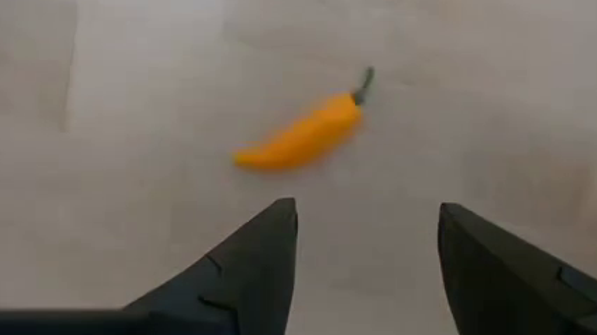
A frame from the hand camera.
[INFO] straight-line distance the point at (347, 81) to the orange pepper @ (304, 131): 2.6 centimeters
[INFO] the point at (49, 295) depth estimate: 19.7 centimeters
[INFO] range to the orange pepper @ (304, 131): 17.0 centimeters
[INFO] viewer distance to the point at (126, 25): 16.6 centimeters
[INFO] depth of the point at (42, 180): 18.3 centimeters
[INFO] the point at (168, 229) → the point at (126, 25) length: 8.1 centimeters
